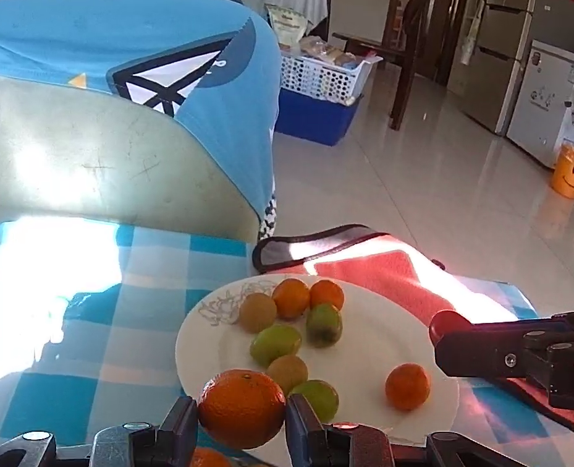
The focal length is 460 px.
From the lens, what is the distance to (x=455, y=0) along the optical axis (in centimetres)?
402.3

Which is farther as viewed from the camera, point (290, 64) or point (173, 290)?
point (290, 64)

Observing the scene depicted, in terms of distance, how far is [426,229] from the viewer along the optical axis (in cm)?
136.3

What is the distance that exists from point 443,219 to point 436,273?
1121 mm

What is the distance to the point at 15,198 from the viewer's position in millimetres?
418

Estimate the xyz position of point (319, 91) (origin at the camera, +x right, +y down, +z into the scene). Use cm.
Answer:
(13.2, -55.9, 176.1)

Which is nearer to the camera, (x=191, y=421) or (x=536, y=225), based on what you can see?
(x=191, y=421)

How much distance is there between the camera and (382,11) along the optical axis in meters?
4.251

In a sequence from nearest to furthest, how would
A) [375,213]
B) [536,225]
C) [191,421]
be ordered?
[191,421]
[375,213]
[536,225]

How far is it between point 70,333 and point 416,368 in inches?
9.76

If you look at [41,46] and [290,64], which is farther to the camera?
[290,64]

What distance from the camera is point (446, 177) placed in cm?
186.0

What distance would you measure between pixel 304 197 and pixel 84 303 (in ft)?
3.572

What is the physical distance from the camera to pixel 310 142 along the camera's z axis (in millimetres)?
1868

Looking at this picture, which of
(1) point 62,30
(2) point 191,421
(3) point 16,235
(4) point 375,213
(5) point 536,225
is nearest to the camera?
(2) point 191,421

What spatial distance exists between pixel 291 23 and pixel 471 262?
1.084 meters

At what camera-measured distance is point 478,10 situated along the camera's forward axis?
10.247ft

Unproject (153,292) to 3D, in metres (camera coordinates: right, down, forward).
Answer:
(-0.111, 0.048, 0.371)

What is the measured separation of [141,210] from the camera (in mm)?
445

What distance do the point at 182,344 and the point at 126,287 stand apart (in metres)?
0.098

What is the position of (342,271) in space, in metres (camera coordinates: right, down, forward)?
(0.051, 0.034, 0.419)

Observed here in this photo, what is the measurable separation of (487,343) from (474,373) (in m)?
0.013

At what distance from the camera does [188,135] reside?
1.360ft
